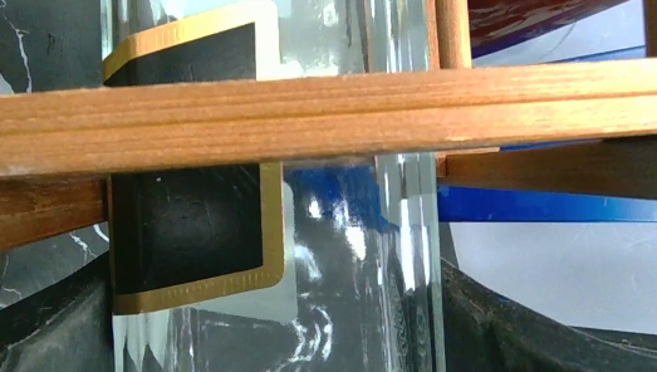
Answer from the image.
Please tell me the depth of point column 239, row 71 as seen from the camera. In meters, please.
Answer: 0.101
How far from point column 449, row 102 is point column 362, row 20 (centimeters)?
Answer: 4.1
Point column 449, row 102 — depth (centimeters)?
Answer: 7.3
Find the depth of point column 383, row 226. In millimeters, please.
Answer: 104
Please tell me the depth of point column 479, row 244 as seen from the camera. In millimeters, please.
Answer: 557
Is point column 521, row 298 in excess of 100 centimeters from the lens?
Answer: No
